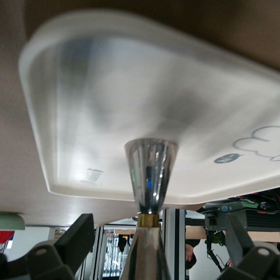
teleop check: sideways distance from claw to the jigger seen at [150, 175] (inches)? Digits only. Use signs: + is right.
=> -0.2
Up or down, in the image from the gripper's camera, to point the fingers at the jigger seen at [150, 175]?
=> up
